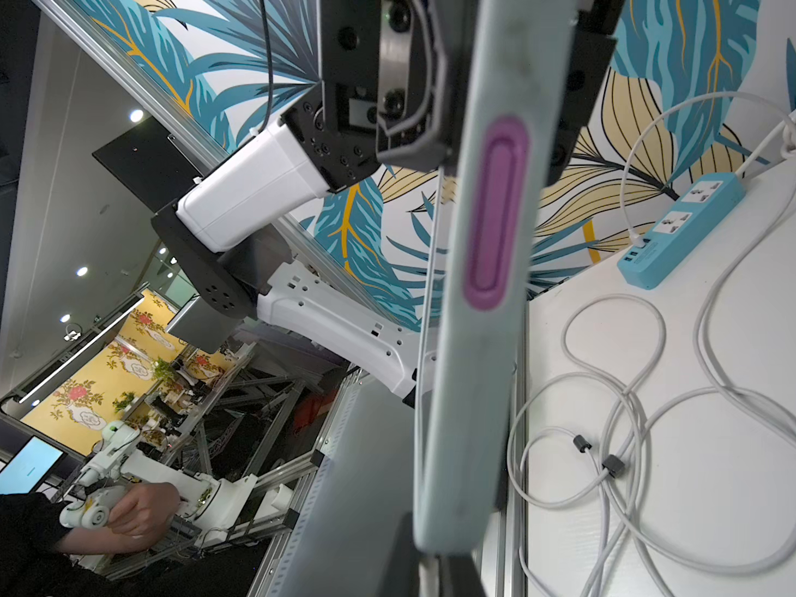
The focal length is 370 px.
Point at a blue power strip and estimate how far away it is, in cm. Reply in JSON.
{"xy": [714, 196], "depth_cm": 44.5}
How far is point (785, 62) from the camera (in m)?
0.447
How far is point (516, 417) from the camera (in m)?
0.497
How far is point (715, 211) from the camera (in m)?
0.449
